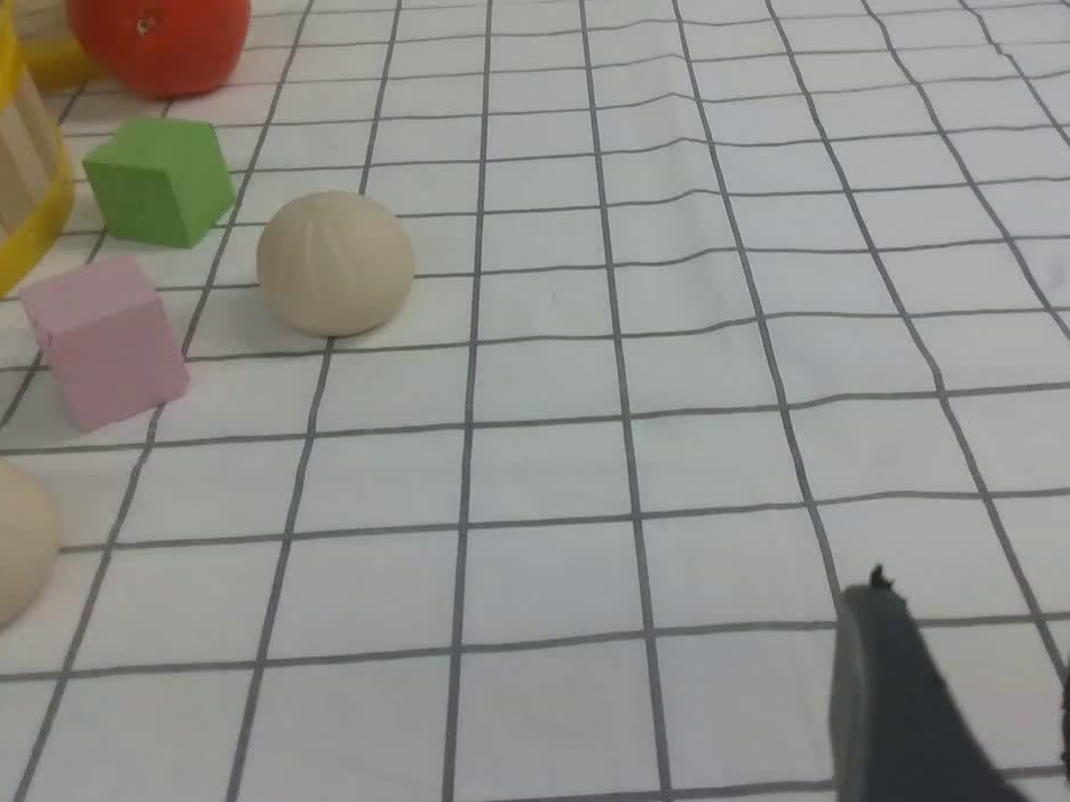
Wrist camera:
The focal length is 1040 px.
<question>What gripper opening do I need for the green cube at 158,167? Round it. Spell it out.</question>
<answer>Five centimetres</answer>
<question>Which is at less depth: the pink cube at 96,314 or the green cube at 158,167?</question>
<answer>The pink cube</answer>
